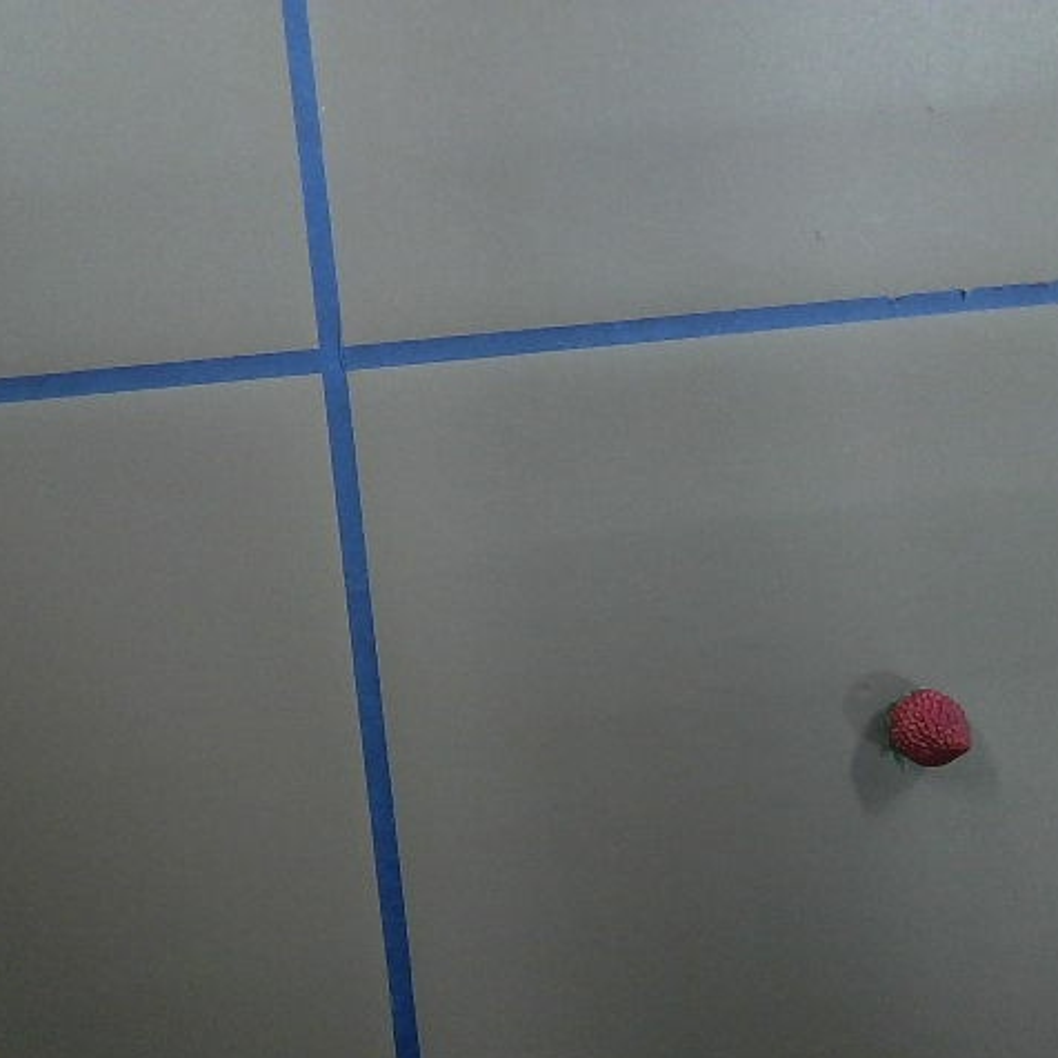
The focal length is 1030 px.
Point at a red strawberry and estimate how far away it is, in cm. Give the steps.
Pixel: (930, 732)
Edge pixels: (890, 727), (967, 727)
Size in the image = 967 − 890 = 77 px
Actual size ≈ 2.9 cm
Depth = focal length × actual size / size in the image = 1030 × 2.9 / 77 = 38.8 cm
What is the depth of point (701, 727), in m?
0.43
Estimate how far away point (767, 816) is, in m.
0.43
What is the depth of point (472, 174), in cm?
42.4
